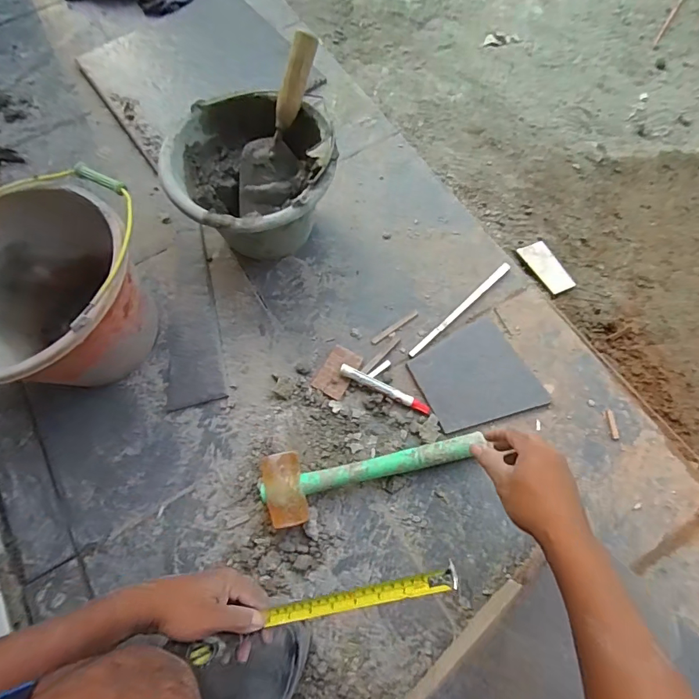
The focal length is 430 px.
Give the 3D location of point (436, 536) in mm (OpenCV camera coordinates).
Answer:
(119, 256, 583)

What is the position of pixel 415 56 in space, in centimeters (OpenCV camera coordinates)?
(15.9, -71.4, 103.9)

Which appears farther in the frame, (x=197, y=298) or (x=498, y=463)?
(x=197, y=298)

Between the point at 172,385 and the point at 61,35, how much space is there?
925 mm

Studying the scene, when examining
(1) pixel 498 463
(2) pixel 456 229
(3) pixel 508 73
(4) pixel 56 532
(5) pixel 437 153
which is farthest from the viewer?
(3) pixel 508 73

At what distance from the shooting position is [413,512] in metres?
0.593

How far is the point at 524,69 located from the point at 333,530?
1142 millimetres

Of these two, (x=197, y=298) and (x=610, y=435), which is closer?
(x=610, y=435)

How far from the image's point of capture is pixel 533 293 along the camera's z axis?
0.707 metres

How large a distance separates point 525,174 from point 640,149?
330 mm

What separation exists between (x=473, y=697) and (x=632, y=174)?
3.332 ft

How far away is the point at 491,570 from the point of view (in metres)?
0.566

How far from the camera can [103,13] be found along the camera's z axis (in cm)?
101.3

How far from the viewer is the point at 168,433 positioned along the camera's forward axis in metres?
0.644

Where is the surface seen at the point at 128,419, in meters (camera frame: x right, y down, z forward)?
(-0.340, 0.108, 0.650)

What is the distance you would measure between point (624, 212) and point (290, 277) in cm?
69.5

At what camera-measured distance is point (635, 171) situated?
3.069ft

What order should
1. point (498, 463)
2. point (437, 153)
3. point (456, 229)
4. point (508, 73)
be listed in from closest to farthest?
point (498, 463) < point (456, 229) < point (437, 153) < point (508, 73)

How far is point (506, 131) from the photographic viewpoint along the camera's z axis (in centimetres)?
91.9

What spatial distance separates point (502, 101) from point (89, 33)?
3.168 feet

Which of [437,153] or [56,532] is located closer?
[56,532]

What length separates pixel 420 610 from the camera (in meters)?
0.554

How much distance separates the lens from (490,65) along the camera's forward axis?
1048 mm
